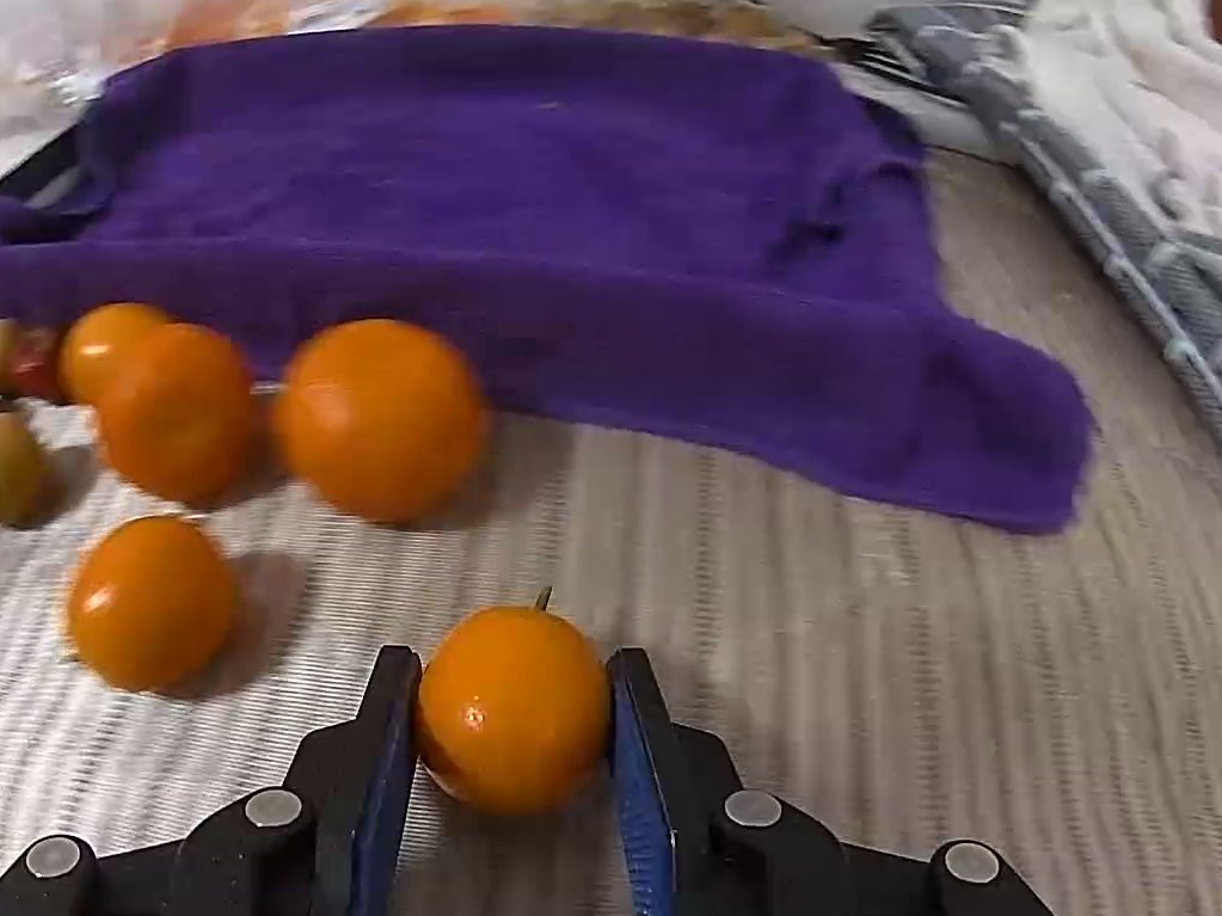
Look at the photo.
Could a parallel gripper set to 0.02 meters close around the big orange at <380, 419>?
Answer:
nope
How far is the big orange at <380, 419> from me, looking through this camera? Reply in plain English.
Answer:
About 0.134 meters from the camera.
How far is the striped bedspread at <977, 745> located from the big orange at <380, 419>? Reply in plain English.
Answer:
I'd say 0.130 meters.
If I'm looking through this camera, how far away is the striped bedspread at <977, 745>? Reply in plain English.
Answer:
I'd estimate 0.113 meters.
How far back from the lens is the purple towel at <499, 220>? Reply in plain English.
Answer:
I'd say 0.226 meters.
